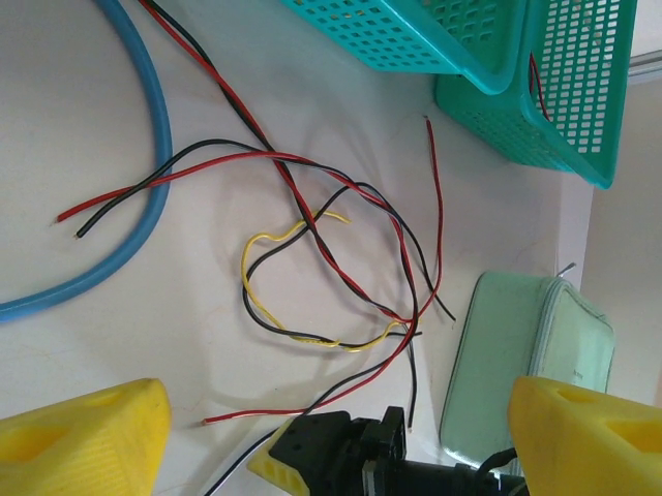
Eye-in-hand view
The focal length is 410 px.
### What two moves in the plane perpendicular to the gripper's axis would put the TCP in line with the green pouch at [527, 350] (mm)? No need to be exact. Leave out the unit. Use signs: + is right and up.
[195, -200]

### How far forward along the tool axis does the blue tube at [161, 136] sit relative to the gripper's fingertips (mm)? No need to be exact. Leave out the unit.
164

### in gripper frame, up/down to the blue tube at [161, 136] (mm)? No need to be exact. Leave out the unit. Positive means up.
29

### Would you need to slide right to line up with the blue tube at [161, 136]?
no

